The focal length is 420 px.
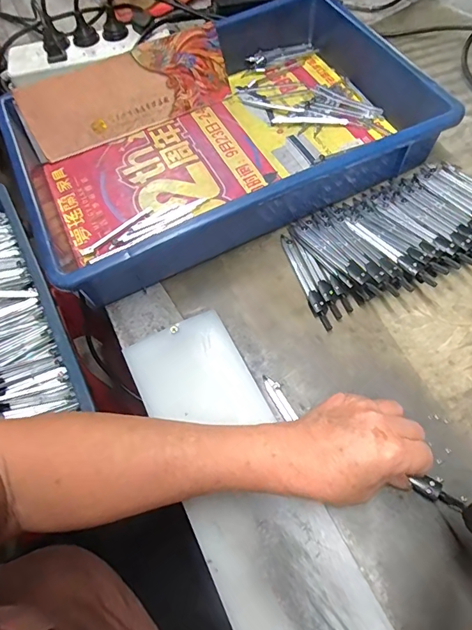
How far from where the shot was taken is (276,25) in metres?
0.517

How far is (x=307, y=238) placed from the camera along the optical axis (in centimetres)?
41.7

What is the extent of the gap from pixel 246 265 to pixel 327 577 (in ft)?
0.889

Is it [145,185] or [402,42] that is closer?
[145,185]

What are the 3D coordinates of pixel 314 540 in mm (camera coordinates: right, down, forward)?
(57, 161, 310)

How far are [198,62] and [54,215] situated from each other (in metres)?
0.250

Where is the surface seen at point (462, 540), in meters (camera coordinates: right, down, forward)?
(0.164, 0.162, 0.311)

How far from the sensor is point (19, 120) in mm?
454

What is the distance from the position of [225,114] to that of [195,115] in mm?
39

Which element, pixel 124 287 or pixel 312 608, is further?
pixel 124 287

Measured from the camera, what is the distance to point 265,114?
1.683 ft

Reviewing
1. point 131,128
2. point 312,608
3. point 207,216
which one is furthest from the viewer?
point 131,128

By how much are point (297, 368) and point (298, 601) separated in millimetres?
169

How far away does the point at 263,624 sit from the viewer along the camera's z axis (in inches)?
11.46

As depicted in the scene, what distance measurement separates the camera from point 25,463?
0.267 metres

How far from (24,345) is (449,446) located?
483 mm

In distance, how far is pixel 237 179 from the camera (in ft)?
1.545

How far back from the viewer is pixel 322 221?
428 millimetres

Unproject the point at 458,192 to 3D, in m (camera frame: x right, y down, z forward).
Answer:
(0.229, -0.126, 0.424)

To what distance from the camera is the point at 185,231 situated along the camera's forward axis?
36.4cm

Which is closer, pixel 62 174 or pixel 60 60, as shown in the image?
pixel 62 174

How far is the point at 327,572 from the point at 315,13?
1.988ft

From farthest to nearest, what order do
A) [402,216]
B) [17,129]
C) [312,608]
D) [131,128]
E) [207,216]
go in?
[131,128] > [17,129] > [402,216] > [207,216] > [312,608]
